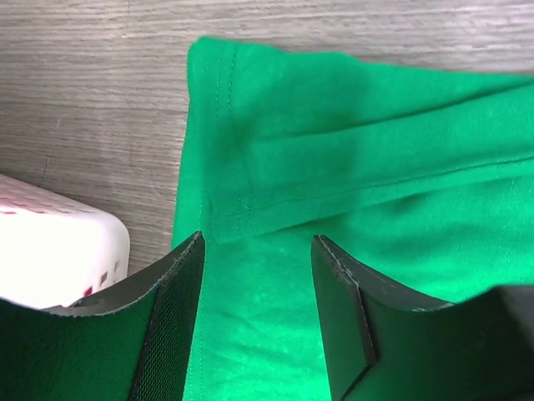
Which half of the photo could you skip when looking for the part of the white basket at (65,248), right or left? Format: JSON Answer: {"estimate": "right"}
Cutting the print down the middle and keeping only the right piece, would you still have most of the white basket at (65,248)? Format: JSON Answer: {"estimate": "no"}
